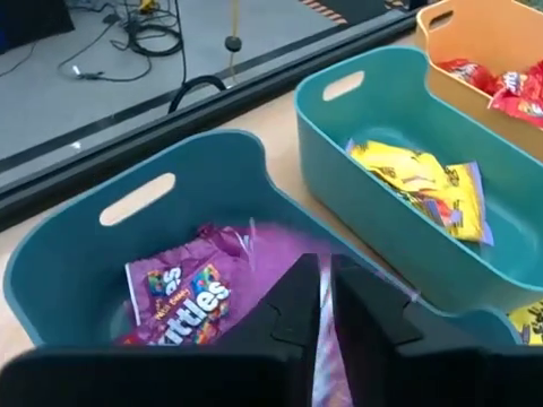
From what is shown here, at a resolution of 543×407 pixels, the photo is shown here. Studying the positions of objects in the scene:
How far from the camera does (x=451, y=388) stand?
0.041 m

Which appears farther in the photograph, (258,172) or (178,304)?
(258,172)

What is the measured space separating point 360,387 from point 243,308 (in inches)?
4.80

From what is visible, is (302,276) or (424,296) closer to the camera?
(302,276)

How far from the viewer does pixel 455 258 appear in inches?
7.16

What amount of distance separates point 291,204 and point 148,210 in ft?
0.277

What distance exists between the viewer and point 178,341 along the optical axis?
185 mm

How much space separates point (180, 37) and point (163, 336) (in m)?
2.180

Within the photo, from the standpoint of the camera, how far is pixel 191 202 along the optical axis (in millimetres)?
239

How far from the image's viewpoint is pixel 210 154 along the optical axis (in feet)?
0.735

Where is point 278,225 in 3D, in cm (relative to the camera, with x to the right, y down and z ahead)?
(0.5, 1.5, 24.2)

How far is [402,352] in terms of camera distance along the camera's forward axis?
55 mm

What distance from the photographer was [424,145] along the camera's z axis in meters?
0.321

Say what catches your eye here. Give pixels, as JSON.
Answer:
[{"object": "purple packet", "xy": [324, 338]}]

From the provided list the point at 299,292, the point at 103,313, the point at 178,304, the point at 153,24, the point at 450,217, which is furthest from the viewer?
the point at 153,24

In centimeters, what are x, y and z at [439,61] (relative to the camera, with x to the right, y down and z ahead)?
(19.5, -16.5, 41.4)

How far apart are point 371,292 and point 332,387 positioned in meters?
0.117

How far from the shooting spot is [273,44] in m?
2.109
